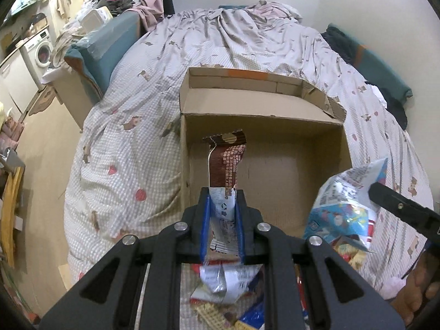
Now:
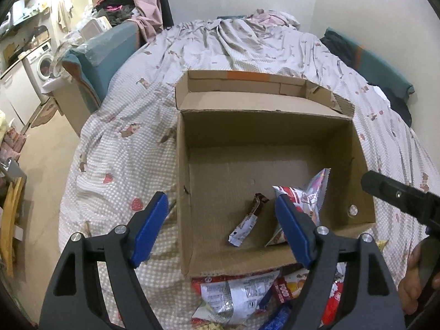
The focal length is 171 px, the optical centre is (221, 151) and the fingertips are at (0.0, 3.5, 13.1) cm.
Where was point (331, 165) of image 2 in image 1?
[320, 164]
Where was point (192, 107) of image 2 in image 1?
[194, 110]
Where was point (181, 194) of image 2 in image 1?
[184, 188]
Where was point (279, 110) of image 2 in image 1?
[273, 115]
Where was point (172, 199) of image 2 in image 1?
[174, 190]
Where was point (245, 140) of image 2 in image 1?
[241, 138]
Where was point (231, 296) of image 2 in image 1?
[225, 277]
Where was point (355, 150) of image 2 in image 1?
[343, 152]
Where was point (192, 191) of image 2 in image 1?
[191, 184]
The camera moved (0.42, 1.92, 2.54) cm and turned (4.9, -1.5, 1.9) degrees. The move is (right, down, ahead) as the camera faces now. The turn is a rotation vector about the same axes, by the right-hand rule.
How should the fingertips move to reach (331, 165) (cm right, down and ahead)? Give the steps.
In image 1: (320, 164)
Lens distortion: too large to triangulate
Estimated depth ≈ 28.6 cm
Right of the camera ≈ 21.9 cm
Down from the camera ≈ 2.9 cm
Offset = (right, down, depth) - fingertips = (21.9, 2.9, 28.6) - (0.0, 3.5, 13.1) = (21.9, -0.6, 15.5) cm
If I closed now, would that point be between the fingertips? no
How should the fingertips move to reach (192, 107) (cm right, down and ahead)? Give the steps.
In image 1: (194, 110)
Lens distortion: small
Corrected for the turn = (194, 110) rotated by (-4.9, 1.5, -1.9) degrees = (198, 126)
Parallax in y = 126 - 107 = 19 px
Pixels from centre = 126 - 151 = -25 px
Depth = (focal length × move down - pixels from centre × move ahead) / parallax = (171 × 1.92 - (-25) × 2.54) / 19 = (328.32 - (-63.5)) / 19 = 391.82 / 19 = 20.6 cm
Right of the camera = (x - centre x) × depth / focal length = (192 - 221) × 20.6 / 171 = -3.5 cm
Down from the camera = (y - centre y) × depth / focal length = (107 - 151) × 20.6 / 171 = -5.3 cm
Offset = (right, down, depth) - fingertips = (-3.5, -5.3, 20.6) - (0.0, 3.5, 13.1) = (-3.5, -8.8, 7.5) cm
If I closed now, would that point be between the fingertips? no
